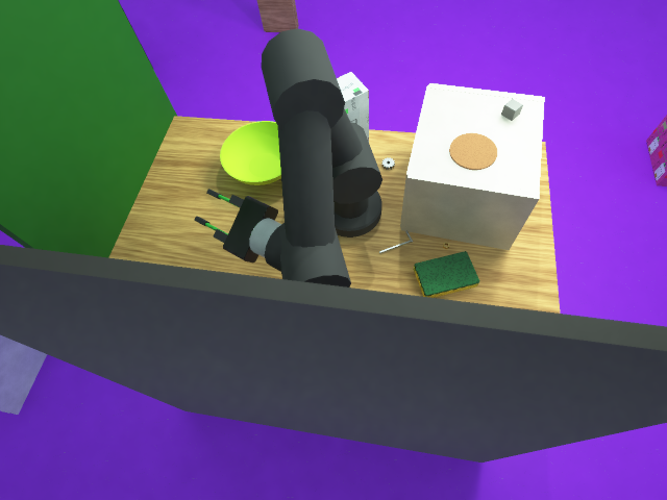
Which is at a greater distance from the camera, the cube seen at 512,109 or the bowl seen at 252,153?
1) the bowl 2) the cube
1
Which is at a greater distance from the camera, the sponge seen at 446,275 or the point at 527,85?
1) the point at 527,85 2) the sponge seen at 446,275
1
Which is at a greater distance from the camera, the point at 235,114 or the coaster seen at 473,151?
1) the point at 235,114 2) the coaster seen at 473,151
1
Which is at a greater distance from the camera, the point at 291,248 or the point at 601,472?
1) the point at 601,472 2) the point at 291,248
1
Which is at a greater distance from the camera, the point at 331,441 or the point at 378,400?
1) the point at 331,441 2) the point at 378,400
1
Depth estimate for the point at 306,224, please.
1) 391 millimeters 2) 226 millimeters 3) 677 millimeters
3
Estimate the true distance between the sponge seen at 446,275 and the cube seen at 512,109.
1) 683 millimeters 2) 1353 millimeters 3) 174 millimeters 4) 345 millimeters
4
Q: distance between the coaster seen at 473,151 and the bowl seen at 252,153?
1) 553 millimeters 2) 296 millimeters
1
